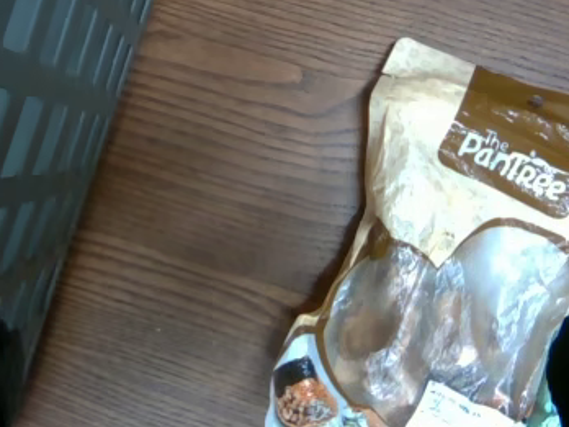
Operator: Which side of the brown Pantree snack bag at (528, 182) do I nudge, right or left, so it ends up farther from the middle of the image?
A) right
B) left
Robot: B
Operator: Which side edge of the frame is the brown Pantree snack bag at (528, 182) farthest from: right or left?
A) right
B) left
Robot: B
